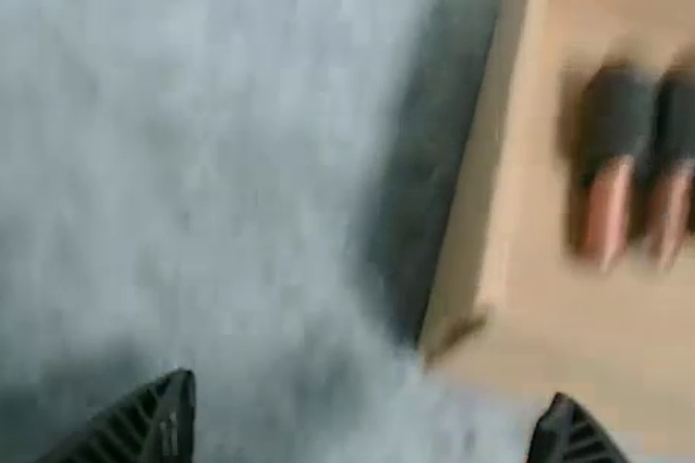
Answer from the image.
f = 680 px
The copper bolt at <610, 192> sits 0.18 m from the camera.
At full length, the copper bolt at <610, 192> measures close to 0.03 m.
